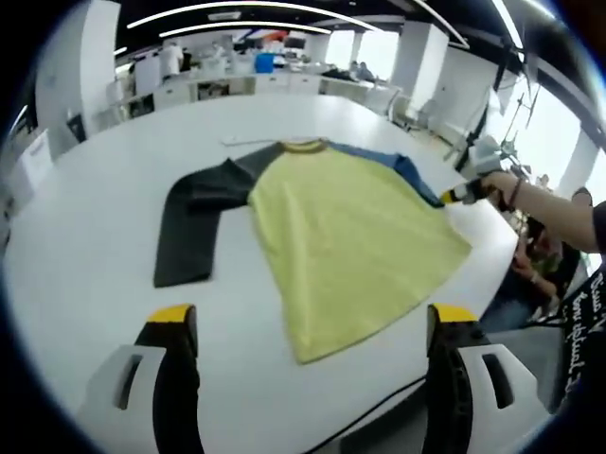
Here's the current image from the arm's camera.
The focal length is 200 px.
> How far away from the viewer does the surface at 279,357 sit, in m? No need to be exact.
0.17 metres
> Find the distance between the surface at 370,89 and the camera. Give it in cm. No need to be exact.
201 centimetres
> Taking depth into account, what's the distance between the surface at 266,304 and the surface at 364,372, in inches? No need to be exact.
5 inches
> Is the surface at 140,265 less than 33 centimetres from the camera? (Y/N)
Y
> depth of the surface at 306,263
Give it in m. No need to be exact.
0.25 metres
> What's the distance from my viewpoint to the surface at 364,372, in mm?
162 millimetres
